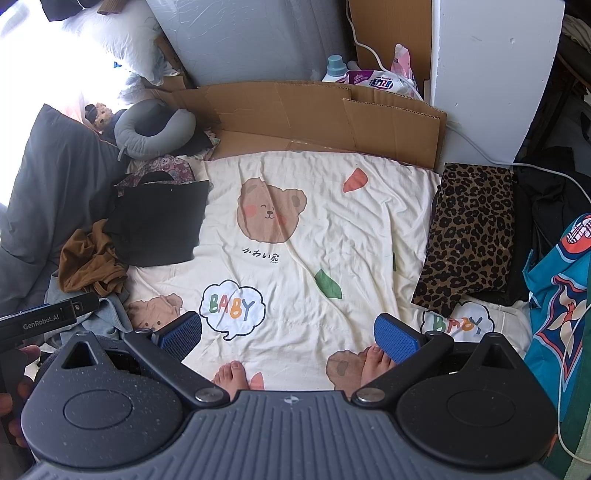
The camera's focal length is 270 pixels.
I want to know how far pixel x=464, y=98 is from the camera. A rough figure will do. approx. 426mm
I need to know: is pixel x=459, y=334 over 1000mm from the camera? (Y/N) N
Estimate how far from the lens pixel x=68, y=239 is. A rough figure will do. approx. 706mm
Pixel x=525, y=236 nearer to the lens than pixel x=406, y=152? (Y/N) Y
